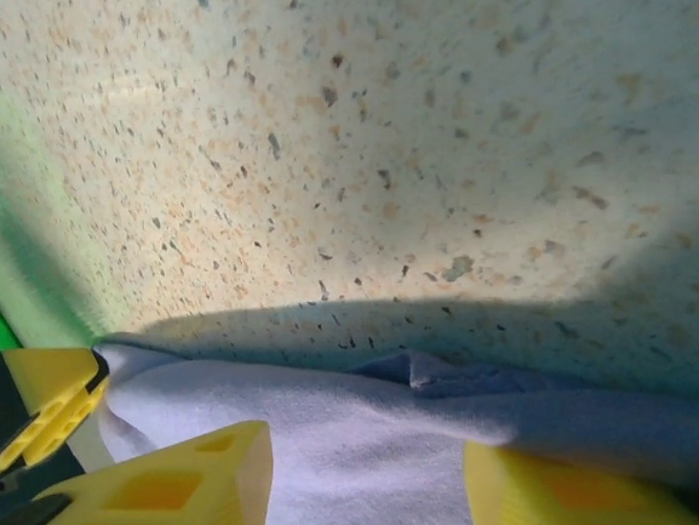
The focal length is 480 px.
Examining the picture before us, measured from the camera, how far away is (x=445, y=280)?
87 millimetres

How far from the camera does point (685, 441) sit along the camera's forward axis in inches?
2.46

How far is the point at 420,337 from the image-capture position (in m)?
0.098

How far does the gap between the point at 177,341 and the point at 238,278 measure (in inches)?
2.81

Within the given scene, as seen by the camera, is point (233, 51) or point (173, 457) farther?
point (233, 51)

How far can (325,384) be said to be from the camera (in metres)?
0.116

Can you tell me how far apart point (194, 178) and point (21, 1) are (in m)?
0.085

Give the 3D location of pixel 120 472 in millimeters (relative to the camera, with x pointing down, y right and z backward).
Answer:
(31, -34, -70)

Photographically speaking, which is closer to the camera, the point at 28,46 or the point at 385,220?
the point at 385,220

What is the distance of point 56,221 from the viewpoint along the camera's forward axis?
225 millimetres

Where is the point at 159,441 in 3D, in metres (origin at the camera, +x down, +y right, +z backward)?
(0.080, -0.085, -0.212)

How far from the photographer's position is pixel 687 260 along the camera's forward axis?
0.059 m

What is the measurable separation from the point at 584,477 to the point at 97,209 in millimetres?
182

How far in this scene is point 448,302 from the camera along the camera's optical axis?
0.291ft

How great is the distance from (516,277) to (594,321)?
13mm

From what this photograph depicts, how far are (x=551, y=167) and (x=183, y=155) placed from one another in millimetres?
95

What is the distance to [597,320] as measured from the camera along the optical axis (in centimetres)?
7.1

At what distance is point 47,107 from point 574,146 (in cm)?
18.0

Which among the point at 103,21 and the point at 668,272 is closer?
the point at 668,272

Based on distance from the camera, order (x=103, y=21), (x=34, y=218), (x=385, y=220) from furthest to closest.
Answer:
(x=34, y=218), (x=103, y=21), (x=385, y=220)

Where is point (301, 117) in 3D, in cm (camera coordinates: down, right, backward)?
(-2.8, -0.9, -9.2)

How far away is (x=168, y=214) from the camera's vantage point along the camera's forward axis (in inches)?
5.76

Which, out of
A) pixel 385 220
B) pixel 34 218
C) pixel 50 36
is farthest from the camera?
pixel 34 218
